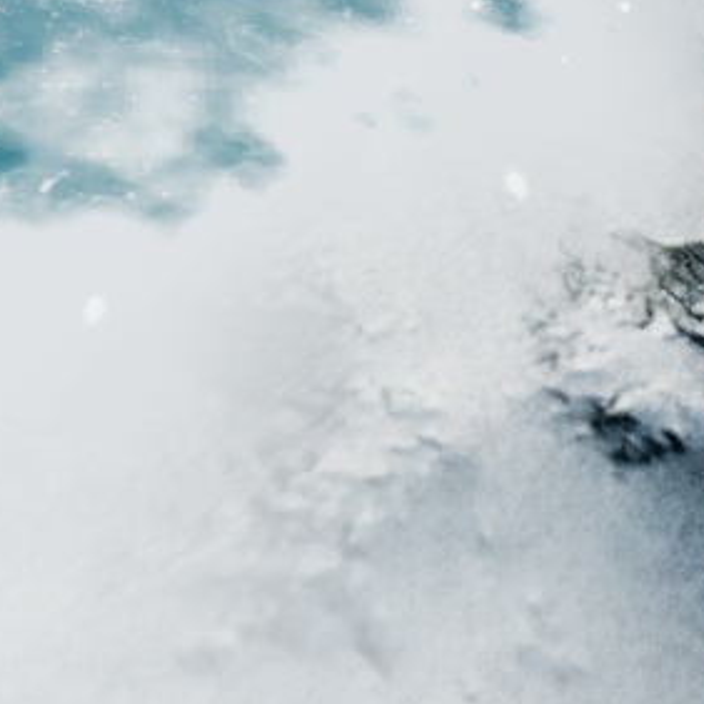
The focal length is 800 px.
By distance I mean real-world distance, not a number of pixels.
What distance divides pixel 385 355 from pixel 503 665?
0.96 metres

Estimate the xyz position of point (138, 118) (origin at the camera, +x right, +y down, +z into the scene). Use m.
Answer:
(-0.87, -0.98, 3.40)

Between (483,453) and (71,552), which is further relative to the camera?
(483,453)

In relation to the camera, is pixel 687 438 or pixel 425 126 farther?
pixel 425 126

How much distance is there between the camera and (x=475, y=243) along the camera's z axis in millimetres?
3103

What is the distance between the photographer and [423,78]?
3743 millimetres

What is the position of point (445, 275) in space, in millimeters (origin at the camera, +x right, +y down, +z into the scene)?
(355, -289, 2980)

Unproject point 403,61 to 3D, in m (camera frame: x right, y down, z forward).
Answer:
(0.25, -1.45, 3.82)

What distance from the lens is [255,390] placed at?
2685mm

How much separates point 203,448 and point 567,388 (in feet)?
3.85

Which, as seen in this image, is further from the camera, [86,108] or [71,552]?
[86,108]

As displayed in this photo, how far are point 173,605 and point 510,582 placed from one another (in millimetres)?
896

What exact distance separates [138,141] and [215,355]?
111cm

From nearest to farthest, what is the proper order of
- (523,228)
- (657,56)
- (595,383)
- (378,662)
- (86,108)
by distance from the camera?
1. (378,662)
2. (595,383)
3. (523,228)
4. (86,108)
5. (657,56)

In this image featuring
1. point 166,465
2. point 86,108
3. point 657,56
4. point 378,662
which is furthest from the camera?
point 657,56

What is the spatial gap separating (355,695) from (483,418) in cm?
83

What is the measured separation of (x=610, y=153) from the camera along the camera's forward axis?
11.8ft

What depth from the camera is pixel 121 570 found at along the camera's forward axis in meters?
2.41

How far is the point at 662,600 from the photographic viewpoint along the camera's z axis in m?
2.43

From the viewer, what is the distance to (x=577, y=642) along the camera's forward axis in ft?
7.77

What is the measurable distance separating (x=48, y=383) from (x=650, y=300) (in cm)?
208

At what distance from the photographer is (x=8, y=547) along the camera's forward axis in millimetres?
2432

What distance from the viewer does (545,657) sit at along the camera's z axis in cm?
235
